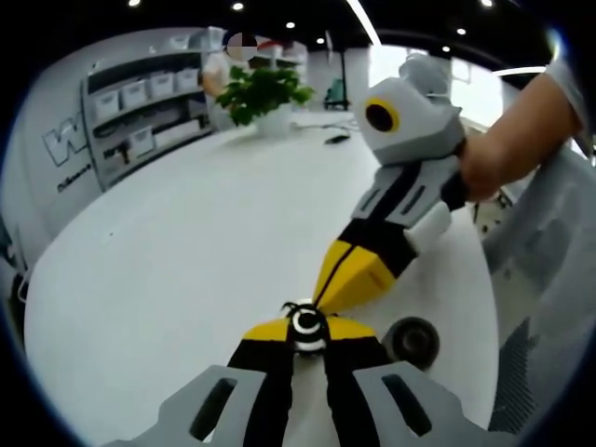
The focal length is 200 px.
Depth estimate for the spot at (317, 83), please. Answer: About 3969 millimetres
Estimate how far from the lens the spot at (179, 116) is. Answer: About 1945 millimetres
i need the depth for the spot at (417, 300) Answer: About 144 millimetres
I'd like the distance from the camera to the spot at (183, 187). Answer: About 379 millimetres
Depth of the spot at (143, 311) from the viewer? Answer: About 140 millimetres
How much distance separates the camera from the spot at (386, 277)? Answer: About 112 millimetres
